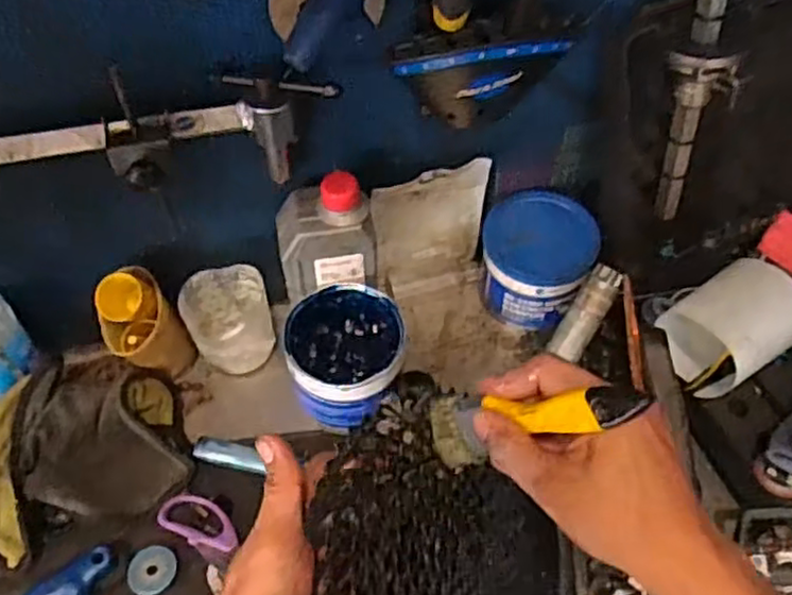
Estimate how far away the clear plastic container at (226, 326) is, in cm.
66.0
